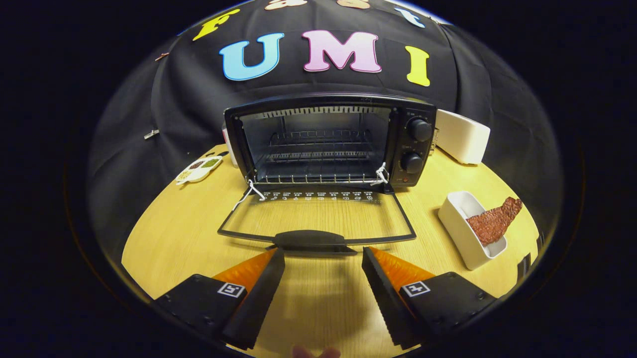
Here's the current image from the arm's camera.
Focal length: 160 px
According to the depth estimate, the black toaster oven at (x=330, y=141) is 404 mm from the camera.
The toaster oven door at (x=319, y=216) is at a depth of 260 mm.
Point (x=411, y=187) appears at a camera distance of 308 mm.
